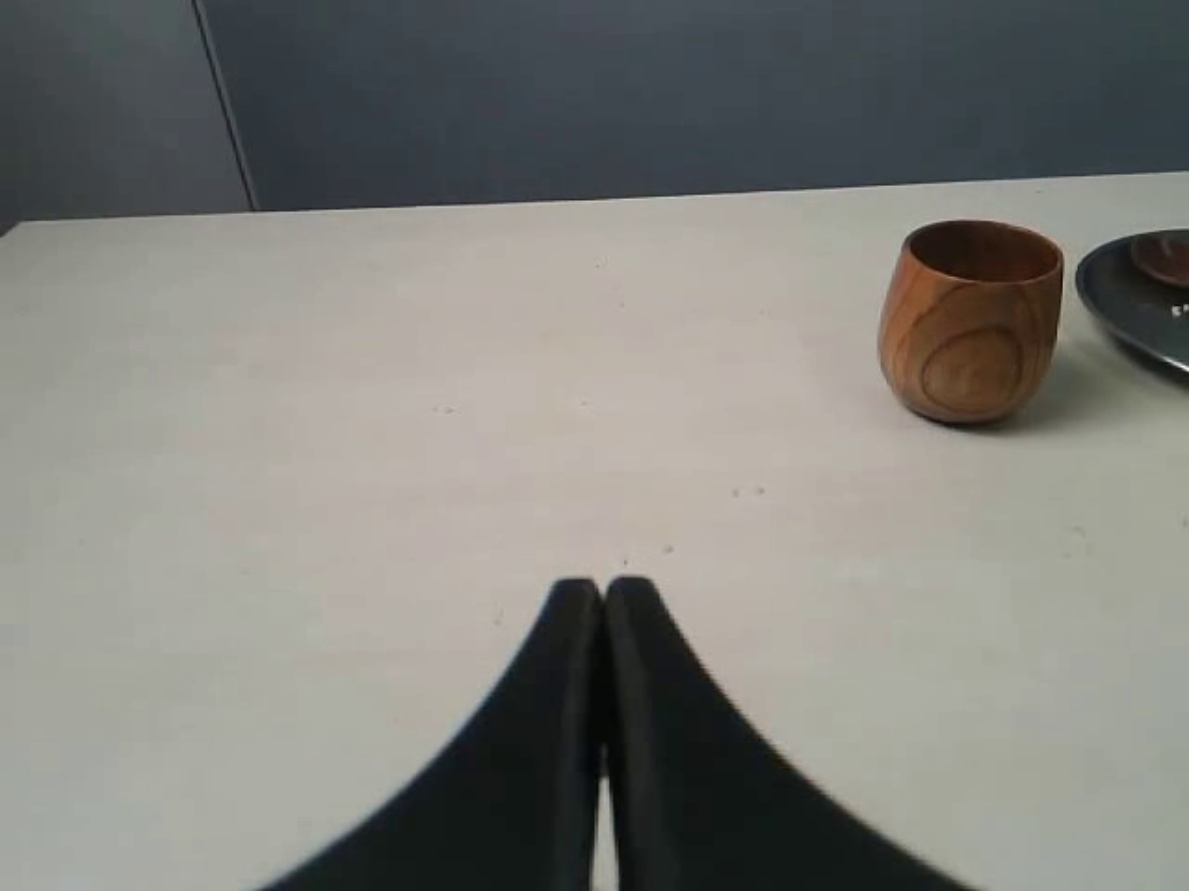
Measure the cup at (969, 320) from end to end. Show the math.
Physical size ≈ 9.6 cm
Edge pixels: (953, 423), (986, 222)
Size in the image = √((986 − 953)² + (423 − 222)²) = 204 px
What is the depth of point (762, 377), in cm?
46.7
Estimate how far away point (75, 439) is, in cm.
44.6
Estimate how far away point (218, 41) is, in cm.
83.0
